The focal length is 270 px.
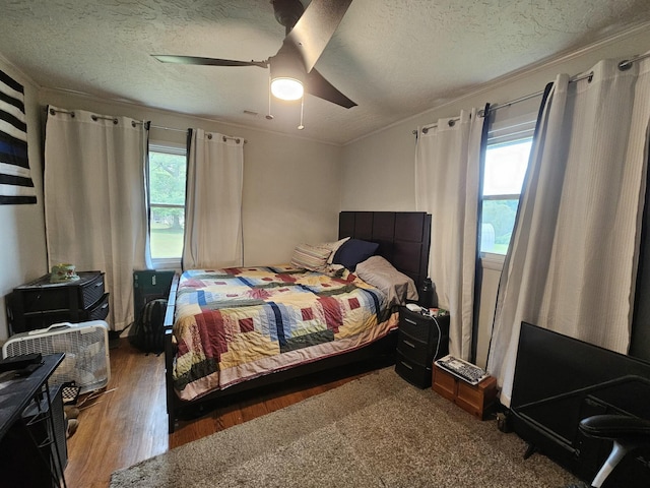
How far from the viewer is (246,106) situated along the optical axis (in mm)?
2754

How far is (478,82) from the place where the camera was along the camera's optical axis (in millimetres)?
2125

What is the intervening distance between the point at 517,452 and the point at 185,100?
3.82 meters

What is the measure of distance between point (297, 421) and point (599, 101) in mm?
2660

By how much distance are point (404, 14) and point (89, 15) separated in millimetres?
1761

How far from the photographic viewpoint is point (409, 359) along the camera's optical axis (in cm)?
227

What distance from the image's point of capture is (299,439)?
1.64m

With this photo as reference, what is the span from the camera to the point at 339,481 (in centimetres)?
138

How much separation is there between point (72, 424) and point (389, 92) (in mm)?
3312

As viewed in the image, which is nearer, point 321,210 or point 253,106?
point 253,106

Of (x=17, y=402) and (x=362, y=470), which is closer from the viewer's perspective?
(x=17, y=402)

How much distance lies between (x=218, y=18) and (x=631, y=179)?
7.95 feet

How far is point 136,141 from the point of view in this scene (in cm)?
280

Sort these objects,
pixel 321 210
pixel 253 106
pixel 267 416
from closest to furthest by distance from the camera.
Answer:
pixel 267 416
pixel 253 106
pixel 321 210

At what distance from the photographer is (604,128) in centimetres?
150

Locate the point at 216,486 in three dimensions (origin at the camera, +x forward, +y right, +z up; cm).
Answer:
(133, -54, -121)

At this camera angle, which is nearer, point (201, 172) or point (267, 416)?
point (267, 416)

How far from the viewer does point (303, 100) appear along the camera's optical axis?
8.32 ft

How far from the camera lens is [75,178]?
2.62 m

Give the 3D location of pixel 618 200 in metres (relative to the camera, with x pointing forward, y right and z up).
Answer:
(1.47, 1.62, 0.24)

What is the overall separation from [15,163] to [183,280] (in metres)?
1.51

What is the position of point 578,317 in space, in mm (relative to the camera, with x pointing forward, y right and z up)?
(1575, 1494, -434)

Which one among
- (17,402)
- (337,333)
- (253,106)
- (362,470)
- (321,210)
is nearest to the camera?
(17,402)
